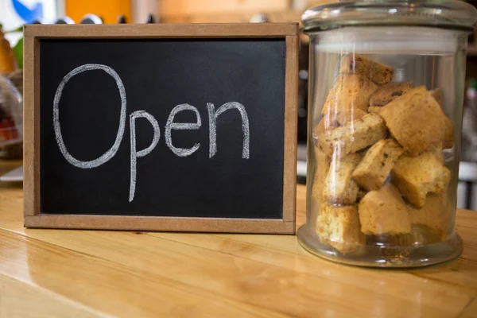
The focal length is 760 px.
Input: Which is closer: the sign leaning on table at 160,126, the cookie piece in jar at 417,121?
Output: the cookie piece in jar
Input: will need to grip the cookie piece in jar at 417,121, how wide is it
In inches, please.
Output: 2.1 inches
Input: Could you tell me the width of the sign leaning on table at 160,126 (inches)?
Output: 11.4 inches
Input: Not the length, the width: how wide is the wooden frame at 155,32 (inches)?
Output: 11.5 inches
